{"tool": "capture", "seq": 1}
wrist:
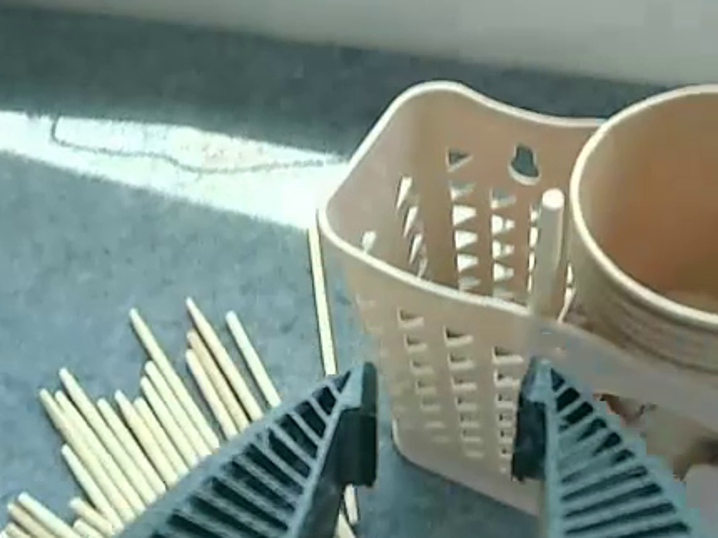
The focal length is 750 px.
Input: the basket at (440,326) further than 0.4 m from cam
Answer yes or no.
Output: No.
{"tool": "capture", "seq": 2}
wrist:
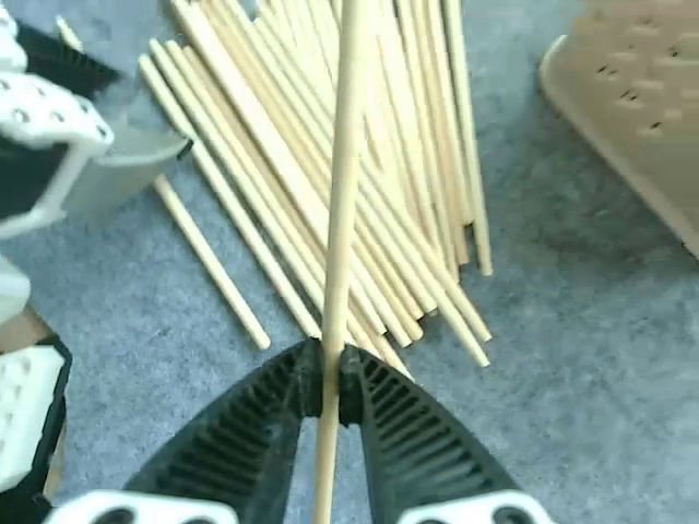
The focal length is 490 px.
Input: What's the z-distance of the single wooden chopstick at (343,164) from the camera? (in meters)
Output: Estimated at 0.116 m.
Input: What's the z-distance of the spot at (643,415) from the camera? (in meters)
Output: The camera is 0.215 m from the spot at (643,415).
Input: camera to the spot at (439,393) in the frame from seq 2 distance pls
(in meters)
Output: Close to 0.218 m.
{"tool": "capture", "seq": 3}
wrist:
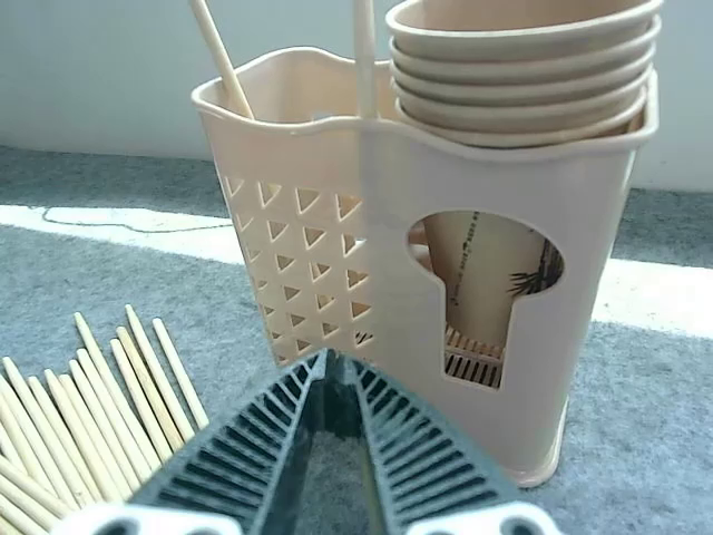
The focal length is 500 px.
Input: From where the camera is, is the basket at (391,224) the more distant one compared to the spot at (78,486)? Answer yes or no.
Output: No.
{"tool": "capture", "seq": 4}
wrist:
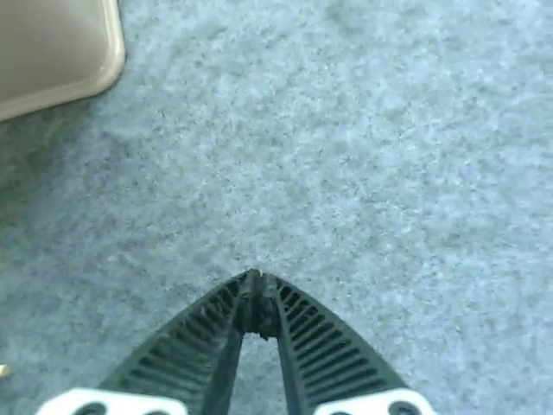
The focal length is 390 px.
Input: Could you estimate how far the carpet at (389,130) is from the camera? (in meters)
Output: It's 0.153 m away.
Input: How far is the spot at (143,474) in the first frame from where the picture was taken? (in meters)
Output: About 0.347 m from the camera.
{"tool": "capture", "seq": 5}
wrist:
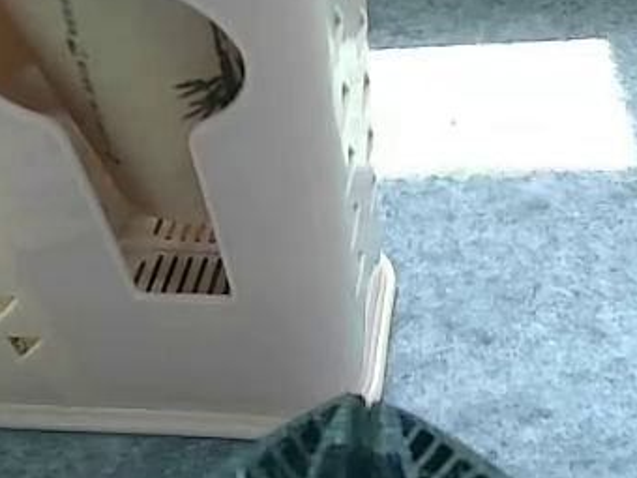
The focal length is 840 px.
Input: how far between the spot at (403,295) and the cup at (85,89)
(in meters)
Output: 0.127 m
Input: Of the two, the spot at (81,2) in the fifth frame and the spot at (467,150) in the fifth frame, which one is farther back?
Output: The spot at (467,150) in the fifth frame, I'd say.
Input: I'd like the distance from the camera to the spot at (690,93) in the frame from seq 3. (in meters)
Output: Somewhere near 0.376 m.
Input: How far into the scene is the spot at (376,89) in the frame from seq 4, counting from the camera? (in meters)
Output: Roughly 0.157 m.
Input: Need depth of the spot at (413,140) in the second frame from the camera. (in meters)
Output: It's 0.231 m away.
